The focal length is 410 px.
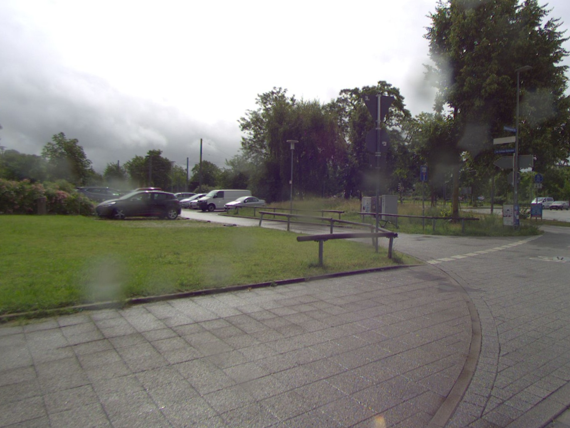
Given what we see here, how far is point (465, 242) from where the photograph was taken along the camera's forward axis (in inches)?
500

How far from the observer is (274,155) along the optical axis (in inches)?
1622

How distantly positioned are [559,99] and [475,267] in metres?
25.0

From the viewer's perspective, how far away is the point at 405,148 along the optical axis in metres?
43.6

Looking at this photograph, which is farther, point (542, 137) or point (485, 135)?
point (542, 137)

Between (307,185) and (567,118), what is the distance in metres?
22.5

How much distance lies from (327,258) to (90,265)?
4.19 m

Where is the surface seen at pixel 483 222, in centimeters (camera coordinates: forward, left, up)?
(1833, -912, -40)

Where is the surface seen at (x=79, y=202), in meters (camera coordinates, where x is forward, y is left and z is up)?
(21.91, 10.42, 0.56)

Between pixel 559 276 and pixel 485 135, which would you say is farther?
pixel 485 135

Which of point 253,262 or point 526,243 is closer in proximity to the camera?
point 253,262

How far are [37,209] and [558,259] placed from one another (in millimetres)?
21147

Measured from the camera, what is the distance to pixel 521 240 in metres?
13.8

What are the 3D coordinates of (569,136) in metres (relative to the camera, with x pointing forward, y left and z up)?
(26.01, -19.04, 4.97)

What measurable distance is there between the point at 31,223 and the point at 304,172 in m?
27.8

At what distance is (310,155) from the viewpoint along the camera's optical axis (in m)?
38.9

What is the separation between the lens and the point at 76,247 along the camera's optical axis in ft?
29.7

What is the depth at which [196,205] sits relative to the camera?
3825 cm

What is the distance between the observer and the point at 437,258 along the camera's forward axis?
30.3 feet

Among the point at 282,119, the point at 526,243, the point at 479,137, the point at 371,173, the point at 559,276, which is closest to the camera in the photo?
the point at 559,276

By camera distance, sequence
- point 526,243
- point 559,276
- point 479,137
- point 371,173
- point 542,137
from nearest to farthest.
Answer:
point 559,276
point 526,243
point 479,137
point 542,137
point 371,173

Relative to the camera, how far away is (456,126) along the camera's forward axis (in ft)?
64.0

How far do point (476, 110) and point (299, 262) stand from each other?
14495mm
